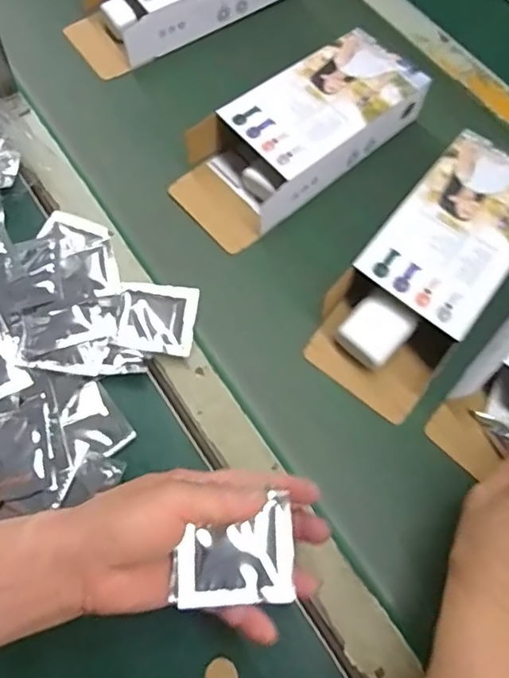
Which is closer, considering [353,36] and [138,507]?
[138,507]

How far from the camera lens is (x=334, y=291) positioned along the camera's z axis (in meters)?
0.468

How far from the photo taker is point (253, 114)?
1.675 feet

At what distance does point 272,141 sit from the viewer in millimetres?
500

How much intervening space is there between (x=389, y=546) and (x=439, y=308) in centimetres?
22.0

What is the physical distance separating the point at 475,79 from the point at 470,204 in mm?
210

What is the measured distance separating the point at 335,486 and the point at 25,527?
1.145 ft

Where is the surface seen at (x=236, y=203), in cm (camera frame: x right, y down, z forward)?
(-1.7, -12.9, 53.3)

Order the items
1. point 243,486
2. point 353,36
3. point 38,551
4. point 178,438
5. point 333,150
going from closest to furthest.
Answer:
point 38,551 → point 243,486 → point 178,438 → point 333,150 → point 353,36

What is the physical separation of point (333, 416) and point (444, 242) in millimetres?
233

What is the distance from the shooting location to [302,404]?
66.1cm

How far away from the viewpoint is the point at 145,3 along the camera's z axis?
55.3 cm

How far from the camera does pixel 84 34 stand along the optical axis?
587mm

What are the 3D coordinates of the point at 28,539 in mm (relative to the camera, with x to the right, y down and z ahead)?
(-125, 109, 322)

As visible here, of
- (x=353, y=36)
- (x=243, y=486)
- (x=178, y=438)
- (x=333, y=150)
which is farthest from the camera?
(x=353, y=36)

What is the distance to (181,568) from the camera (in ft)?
1.186

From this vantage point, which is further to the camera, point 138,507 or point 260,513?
point 260,513

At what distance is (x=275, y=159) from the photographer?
496 mm

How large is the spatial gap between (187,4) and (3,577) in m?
0.548

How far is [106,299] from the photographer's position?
46.4 centimetres

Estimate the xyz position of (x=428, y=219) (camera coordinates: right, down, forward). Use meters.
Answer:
(0.145, -0.102, 0.485)

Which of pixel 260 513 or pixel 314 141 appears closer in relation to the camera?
pixel 260 513

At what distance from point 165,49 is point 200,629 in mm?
547
